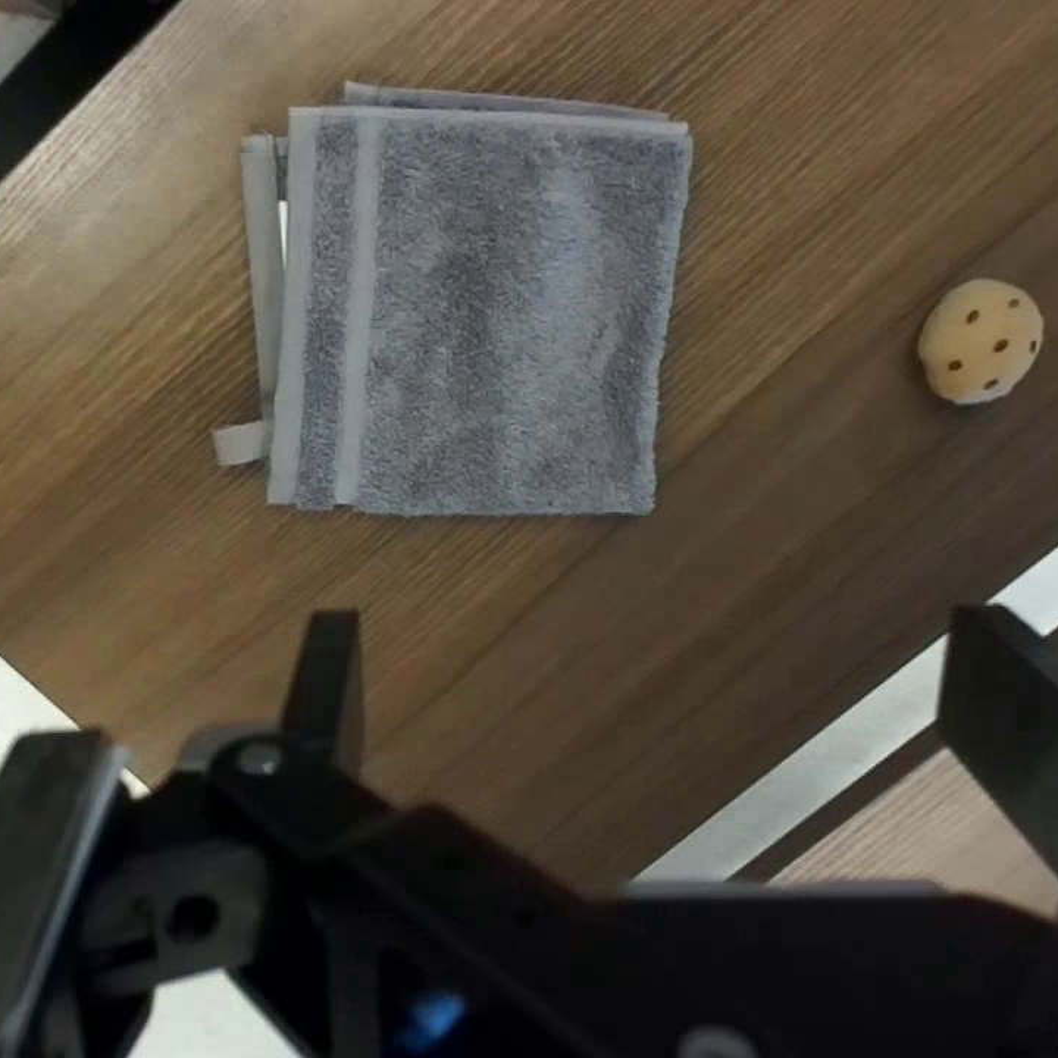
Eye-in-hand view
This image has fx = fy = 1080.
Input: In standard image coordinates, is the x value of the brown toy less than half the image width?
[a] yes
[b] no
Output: b
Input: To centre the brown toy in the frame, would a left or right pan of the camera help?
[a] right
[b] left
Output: a
